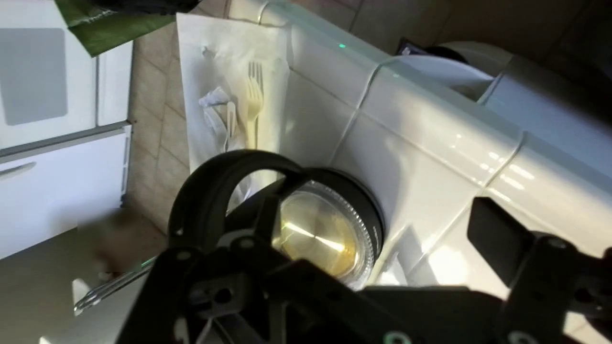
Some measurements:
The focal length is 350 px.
Work out how far the golden disc near (316, 229) is from the camera's viewpoint. [centimeters] Round it. roughly 42 cm
In this picture, how far from the camera is the green bag near (112, 33)? [centimeters] Round it. roughly 172 cm
Depth reading at the surface at (430, 134)? [centimeters] Round it. roughly 36 cm
Relative to the surface at (41, 101), how far back does the surface at (134, 148) sit? [centimeters] Round it. roughly 62 cm
I need to know if the surface at (567, 66) is closer than 200 cm to the camera. yes
I need the actual distance from the green bag near (112, 33) to the golden disc near (316, 229), not the on-screen one. [centimeters] Round it. roughly 178 cm
Pick the farther one: the surface at (60, 226) or the surface at (446, 262). the surface at (60, 226)
